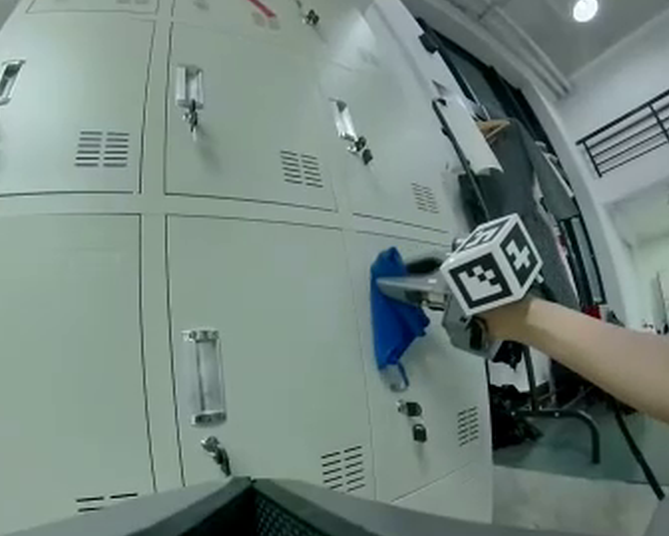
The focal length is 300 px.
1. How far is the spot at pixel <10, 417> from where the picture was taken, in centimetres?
15.2 centimetres.
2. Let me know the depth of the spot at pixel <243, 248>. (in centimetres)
37.1 centimetres.
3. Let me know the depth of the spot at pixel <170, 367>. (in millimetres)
267 millimetres.
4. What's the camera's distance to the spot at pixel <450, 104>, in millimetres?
1403 millimetres.
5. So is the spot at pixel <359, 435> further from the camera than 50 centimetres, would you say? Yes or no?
No.
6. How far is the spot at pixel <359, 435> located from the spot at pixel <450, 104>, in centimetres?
151.3 centimetres.
